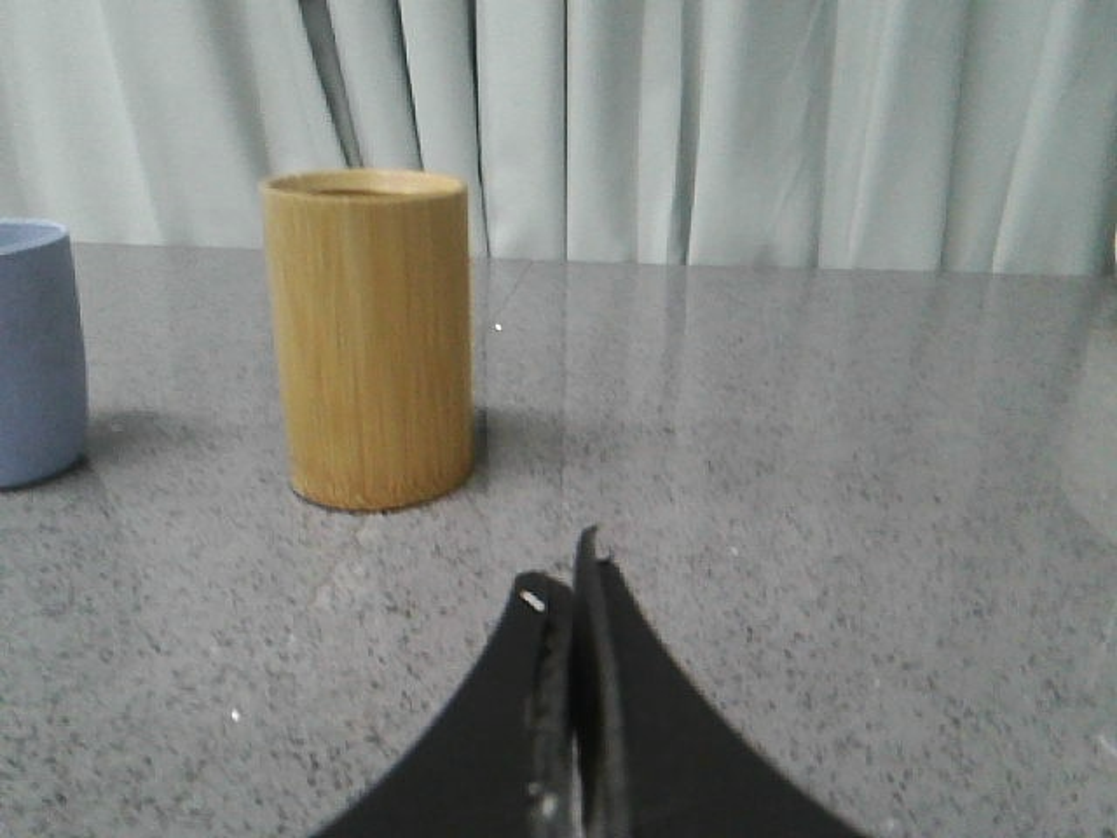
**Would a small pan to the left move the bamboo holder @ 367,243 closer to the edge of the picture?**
no

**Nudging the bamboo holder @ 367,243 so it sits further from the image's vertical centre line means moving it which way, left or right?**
left

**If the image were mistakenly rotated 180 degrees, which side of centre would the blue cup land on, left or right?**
right

